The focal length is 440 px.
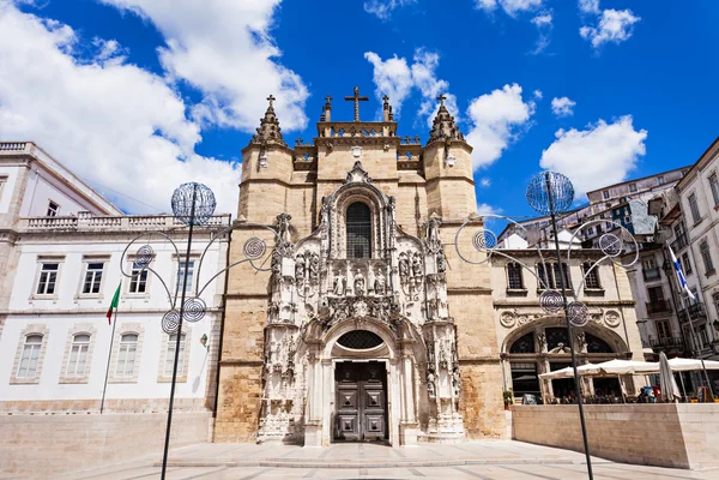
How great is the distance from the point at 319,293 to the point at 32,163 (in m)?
16.8

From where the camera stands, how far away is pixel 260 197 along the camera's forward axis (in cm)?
2248

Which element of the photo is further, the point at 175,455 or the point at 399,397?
the point at 399,397

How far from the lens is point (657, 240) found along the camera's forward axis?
33688mm

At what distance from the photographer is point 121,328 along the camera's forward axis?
20.5 metres

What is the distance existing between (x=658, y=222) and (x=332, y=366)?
26860 mm

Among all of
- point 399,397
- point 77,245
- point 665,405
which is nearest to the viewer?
point 665,405

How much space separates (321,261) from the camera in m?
21.0

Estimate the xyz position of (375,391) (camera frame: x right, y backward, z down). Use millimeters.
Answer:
(714, -19562, 6692)

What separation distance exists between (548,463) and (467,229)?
11.2m

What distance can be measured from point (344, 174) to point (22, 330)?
55.3ft

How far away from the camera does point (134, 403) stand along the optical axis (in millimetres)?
19266

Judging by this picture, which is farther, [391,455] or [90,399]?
[90,399]

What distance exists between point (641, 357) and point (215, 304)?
21916mm

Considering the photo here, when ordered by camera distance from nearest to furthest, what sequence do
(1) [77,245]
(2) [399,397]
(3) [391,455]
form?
(3) [391,455]
(2) [399,397]
(1) [77,245]

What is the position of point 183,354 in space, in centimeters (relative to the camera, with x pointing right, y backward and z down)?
(-802, -2023, 523)

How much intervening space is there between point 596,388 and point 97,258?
2686cm

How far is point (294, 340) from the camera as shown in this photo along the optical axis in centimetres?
1958

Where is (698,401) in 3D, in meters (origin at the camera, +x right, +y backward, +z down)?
(11.18, -14.64, 5.33)

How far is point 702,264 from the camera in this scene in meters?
26.2

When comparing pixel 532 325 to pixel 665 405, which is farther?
pixel 532 325

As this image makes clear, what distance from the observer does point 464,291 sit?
813 inches

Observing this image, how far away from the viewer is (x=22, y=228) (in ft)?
72.5
